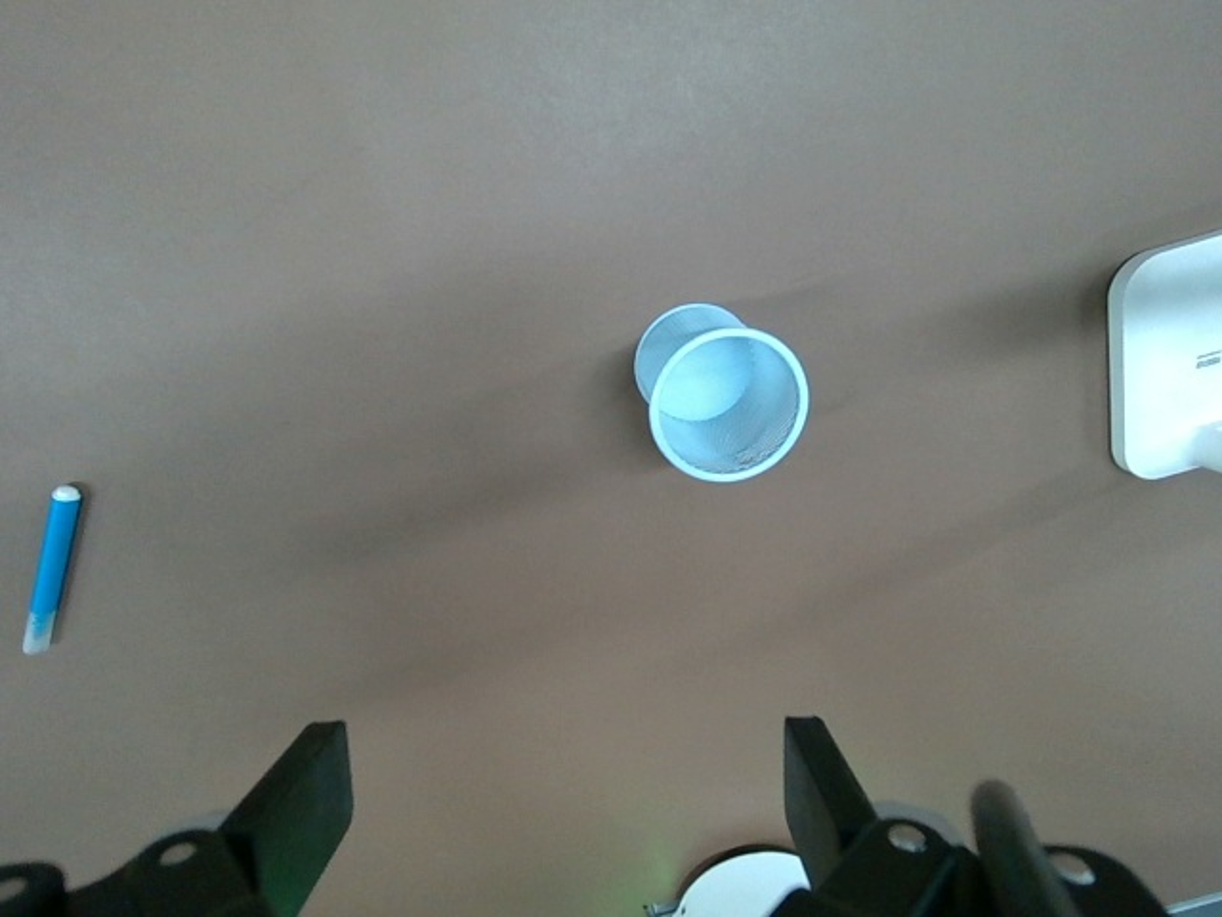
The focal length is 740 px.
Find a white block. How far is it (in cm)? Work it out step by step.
Location: (1169, 363)
Edges: (1164, 247), (1164, 476)
Apparent size = 476 - 247 = 229 px
Real size ~ 16.8 cm
Depth = focal length * real size / apparent size = 740 * 16.8 / 229 = 54.3 cm
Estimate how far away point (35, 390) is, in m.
0.468
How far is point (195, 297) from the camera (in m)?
0.457
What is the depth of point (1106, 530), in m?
0.576
